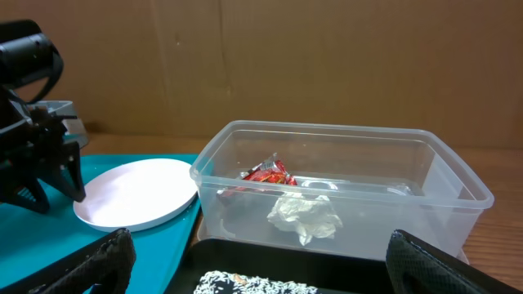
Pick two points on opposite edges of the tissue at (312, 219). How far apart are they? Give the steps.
True span ~ 7.4 cm
Edges: (281, 197), (333, 234)
Span in pixels = sqrt((333 - 281)**2 + (234 - 197)**2) = 64 px
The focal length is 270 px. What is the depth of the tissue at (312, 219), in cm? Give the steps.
Depth = focal length * true span / span in pixels = 270 * 7.4 / 64 = 31.2 cm
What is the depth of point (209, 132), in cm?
65.6
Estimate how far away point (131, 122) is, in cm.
67.5
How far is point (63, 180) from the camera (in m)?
0.323
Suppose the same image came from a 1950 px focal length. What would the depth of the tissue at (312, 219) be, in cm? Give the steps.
Depth = focal length * true span / span in pixels = 1950 * 7.4 / 64 = 225.5 cm
